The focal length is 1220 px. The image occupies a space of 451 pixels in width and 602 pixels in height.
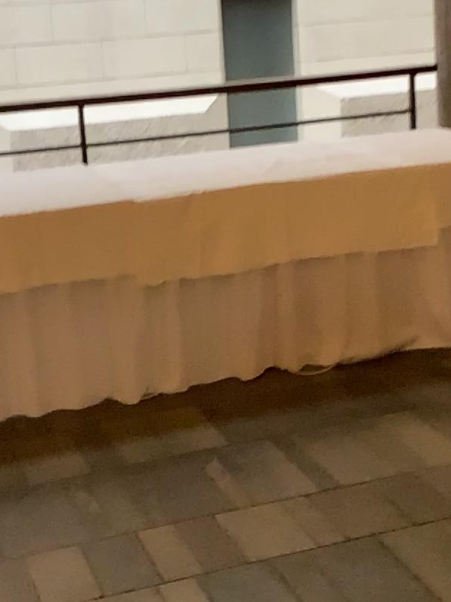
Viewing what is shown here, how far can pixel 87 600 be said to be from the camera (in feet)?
10.2

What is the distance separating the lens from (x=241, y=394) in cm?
444

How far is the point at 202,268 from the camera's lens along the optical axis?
4.45 metres

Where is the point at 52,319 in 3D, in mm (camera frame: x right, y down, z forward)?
(-605, 65, 4331)

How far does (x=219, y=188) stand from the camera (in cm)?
442

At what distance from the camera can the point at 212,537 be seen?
3397 millimetres

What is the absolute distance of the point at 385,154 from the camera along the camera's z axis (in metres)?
4.78

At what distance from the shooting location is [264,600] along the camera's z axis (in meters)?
3.07

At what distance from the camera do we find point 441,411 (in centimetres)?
418

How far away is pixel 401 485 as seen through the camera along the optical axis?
3630mm

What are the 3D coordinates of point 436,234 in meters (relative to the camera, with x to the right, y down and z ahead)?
(0.82, -0.26, 4.72)
